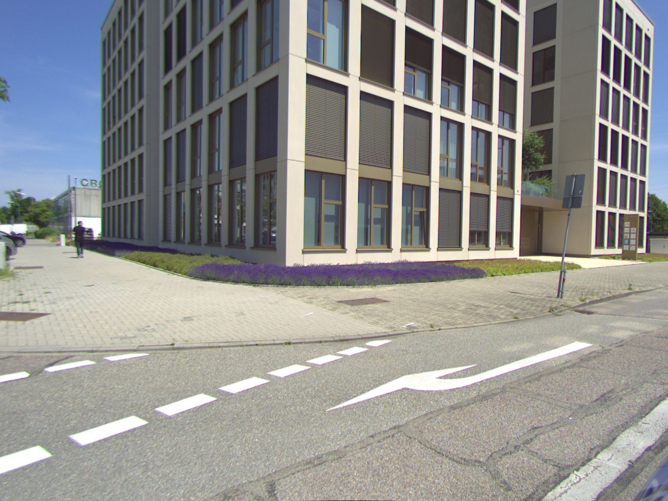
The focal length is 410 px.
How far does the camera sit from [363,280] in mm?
12565

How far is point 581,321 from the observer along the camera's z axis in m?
8.48

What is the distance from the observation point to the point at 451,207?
70.5 ft

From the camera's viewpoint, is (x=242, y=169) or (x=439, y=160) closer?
(x=242, y=169)

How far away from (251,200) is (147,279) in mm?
5912

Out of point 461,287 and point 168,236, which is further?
point 168,236

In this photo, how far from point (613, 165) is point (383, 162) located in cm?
2750

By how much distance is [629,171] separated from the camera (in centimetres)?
3727

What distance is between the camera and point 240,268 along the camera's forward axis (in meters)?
12.7

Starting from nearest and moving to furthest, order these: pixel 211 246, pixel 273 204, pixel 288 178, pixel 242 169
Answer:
pixel 288 178 → pixel 273 204 → pixel 242 169 → pixel 211 246

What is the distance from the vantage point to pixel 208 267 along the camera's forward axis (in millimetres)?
12937

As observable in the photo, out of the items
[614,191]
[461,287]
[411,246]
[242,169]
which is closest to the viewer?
[461,287]

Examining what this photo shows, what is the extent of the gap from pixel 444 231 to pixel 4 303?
17.7 m

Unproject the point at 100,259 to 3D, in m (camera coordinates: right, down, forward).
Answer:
(-11.55, 0.44, 21.13)

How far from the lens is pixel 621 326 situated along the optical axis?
775cm

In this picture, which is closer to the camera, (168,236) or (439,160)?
(439,160)

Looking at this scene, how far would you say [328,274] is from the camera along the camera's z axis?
41.1 feet

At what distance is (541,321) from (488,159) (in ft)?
56.3

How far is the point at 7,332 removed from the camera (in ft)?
22.2

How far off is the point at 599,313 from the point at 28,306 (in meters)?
12.7

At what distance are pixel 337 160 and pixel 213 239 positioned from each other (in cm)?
898

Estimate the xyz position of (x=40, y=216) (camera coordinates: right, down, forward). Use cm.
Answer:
(-5113, -571, 7468)

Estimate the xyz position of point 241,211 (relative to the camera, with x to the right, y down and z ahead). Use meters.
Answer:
(-4.17, -1.74, 19.04)
